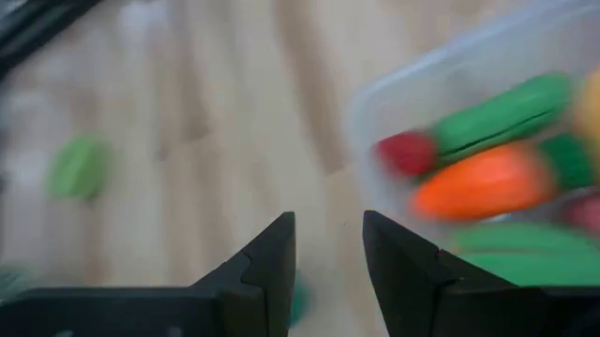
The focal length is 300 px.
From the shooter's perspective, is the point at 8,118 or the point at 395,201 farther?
the point at 8,118

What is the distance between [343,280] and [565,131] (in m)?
0.169

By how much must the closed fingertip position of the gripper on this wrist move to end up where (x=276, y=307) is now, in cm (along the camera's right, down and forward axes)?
(-1.6, 1.2, -4.1)

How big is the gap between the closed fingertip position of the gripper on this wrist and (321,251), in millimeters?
137

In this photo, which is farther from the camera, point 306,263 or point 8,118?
point 8,118

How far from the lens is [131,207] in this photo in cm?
33.4

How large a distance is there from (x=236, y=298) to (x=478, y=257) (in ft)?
0.508

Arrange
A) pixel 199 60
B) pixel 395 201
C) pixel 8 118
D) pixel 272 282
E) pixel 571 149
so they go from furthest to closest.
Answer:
pixel 8 118
pixel 199 60
pixel 395 201
pixel 571 149
pixel 272 282

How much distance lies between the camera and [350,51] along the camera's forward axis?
0.265 metres

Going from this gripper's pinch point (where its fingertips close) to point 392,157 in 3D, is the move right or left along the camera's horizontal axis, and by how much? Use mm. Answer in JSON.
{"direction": "right", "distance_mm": 47}

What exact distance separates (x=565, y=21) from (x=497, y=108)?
8.9 centimetres

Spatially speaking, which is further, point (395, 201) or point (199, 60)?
point (199, 60)

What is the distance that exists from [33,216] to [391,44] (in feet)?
1.611

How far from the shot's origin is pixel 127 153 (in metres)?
0.356

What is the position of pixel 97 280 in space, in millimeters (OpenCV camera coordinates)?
(-223, 120, 332)

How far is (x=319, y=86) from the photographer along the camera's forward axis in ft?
0.886

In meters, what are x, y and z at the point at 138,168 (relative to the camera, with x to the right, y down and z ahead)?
(-0.185, -0.003, 0.343)

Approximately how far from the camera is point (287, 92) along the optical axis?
28.2 cm

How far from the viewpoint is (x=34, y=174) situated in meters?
0.427

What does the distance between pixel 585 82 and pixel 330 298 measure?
20.8 cm

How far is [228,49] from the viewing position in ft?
1.065

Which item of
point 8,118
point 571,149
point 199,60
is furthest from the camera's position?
point 8,118

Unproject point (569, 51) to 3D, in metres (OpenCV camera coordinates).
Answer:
(0.176, -0.078, 0.199)

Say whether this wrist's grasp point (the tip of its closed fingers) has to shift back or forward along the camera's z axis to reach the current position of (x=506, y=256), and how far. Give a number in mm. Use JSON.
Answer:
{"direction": "forward", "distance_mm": 42}

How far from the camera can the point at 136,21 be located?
1.329 feet

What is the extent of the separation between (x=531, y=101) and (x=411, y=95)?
0.079 meters

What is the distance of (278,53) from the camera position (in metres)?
0.296
